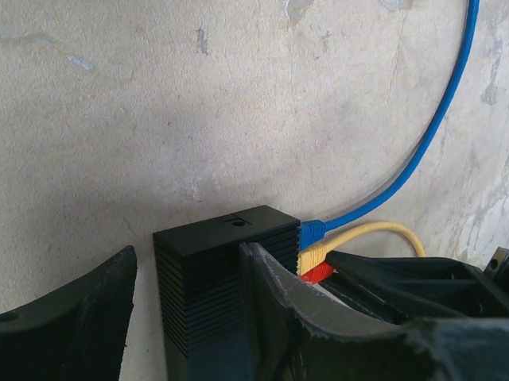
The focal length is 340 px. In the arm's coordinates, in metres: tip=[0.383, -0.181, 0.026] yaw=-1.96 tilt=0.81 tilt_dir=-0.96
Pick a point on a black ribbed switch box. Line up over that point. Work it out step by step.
Black ribbed switch box: at (195, 246)
Going straight down, the gripper lands at: (192, 249)
Error right in the image ≈ 0.000 m
Error up in the image ≈ 0.003 m
Image right, in the arm's axes = (cos(yaw), sin(yaw)) = (cos(-1.96), sin(-1.96)) = (-0.379, -0.925)
Image up, in the arm's axes = (-sin(yaw), cos(yaw)) = (0.925, -0.379)
Move = error right · image right + error up · image up = 0.000 · (-0.379, -0.925) + 0.003 · (0.925, -0.379) = (0.003, -0.001) m
Goal = tip + move = (0.383, -0.181) + (0.003, -0.001) = (0.386, -0.182) m
Distance to move = √(0.003² + (-0.001)²) = 0.003 m
Lined up already (within 0.02 m)? 0.003 < 0.02, so yes
